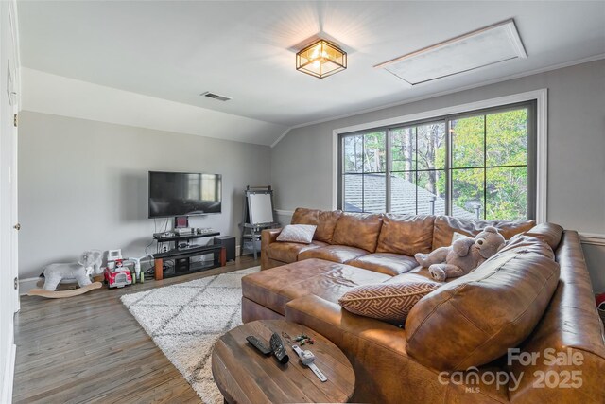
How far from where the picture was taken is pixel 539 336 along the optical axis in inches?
34.0

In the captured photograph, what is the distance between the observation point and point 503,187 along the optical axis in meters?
3.22

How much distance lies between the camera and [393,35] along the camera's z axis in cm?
224

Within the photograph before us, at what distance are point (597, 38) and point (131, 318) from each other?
4.72m

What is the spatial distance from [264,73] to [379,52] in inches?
45.9

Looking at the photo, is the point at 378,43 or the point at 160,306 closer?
the point at 378,43

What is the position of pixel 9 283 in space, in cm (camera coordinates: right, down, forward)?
(-221, 61, 215)

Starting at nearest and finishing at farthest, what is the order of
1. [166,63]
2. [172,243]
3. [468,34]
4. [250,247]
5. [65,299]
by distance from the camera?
[468,34] → [166,63] → [65,299] → [172,243] → [250,247]

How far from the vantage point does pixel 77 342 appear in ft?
7.59

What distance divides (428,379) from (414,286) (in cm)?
37

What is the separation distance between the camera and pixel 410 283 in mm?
1281

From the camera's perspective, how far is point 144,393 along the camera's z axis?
5.74 ft

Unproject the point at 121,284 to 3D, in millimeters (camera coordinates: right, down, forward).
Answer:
(-2310, 1049, 3637)

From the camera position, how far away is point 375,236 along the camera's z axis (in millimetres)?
3621

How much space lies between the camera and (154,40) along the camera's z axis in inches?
90.4

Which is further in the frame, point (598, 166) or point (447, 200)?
point (447, 200)

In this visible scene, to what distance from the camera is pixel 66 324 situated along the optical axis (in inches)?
103

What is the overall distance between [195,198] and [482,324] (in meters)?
4.45

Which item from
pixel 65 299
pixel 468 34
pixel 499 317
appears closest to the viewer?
pixel 499 317

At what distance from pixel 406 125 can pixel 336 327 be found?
3387 mm

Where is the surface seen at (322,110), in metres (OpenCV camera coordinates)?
(0.31, -1.40, 4.34)

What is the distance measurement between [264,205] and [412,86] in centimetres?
328

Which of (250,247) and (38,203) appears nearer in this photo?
(38,203)
